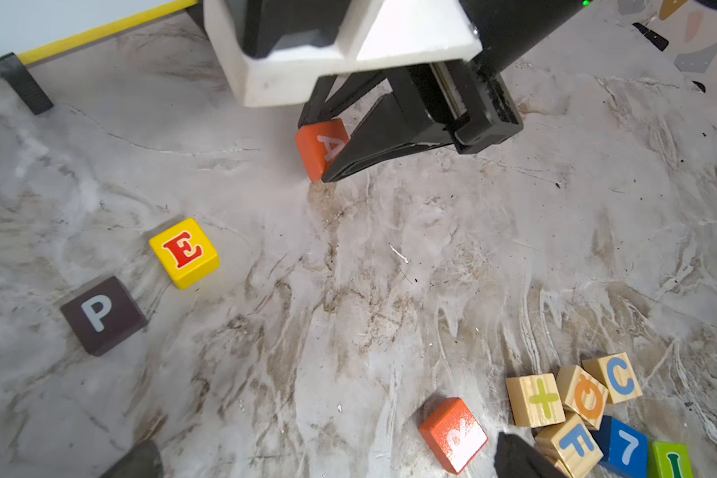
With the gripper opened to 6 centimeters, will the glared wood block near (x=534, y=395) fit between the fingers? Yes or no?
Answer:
yes
